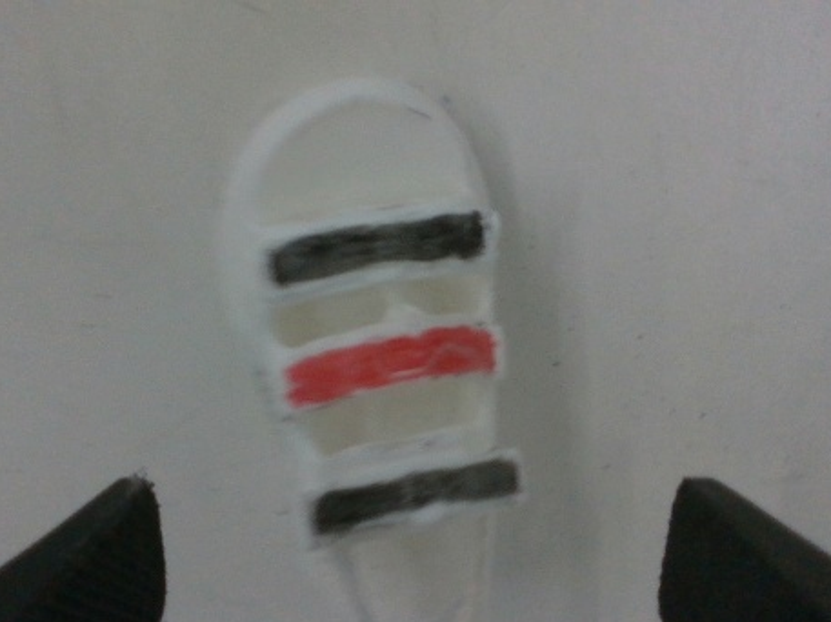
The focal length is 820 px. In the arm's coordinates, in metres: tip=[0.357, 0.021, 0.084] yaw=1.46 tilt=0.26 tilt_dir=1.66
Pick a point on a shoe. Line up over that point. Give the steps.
Shoe: pixel (380, 373)
Where the gripper would land: (364, 469)
Gap right in the picture ≈ 0.004 m
Gap up in the picture ≈ 0.018 m
Picture right, in the arm's axes = (cos(yaw), sin(yaw)) = (cos(1.46), sin(1.46)) = (0.111, 0.994)
Picture up, in the arm's axes = (-sin(yaw), cos(yaw)) = (-0.994, 0.111)
Move = gap right × picture right + gap up × picture up = 0.004 × (0.111, 0.994) + 0.018 × (-0.994, 0.111) = (-0.017, 0.006) m
Goal = tip + move = (0.357, 0.021) + (-0.017, 0.006) = (0.340, 0.027) m
Length of the move = √((-0.017)² + 0.006²) = 0.018 m
Lined up before the move (within 0.02 m)? 0.018 < 0.02, so yes
